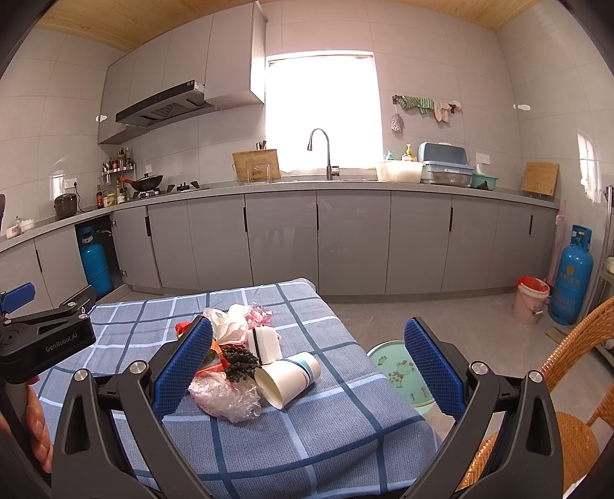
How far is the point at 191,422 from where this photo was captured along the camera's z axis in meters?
0.248

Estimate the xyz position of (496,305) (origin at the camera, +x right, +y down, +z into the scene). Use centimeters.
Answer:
(134.1, 38.1, 125.8)

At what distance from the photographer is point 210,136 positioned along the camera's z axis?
1782mm

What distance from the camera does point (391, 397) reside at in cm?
29.6

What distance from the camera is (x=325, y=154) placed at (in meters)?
1.745

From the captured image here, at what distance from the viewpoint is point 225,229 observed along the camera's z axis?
142.4cm

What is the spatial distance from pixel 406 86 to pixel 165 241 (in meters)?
2.258

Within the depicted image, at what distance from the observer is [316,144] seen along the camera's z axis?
169.9 cm

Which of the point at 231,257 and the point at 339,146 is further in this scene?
the point at 339,146

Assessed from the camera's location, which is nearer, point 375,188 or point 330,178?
point 375,188

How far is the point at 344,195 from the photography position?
4.230 feet

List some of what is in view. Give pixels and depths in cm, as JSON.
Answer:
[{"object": "cup", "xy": [288, 378], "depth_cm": 29.7}, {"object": "table", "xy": [307, 441], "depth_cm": 23.4}]

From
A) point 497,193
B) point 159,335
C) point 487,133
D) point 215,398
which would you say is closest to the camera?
point 215,398

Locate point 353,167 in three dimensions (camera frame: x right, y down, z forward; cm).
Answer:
(35.8, -66.8, 176.1)

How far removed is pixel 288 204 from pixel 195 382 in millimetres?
1163

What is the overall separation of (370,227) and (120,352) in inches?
50.84

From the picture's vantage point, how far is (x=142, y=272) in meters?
1.603

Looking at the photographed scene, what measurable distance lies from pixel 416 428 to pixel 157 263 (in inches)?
73.88
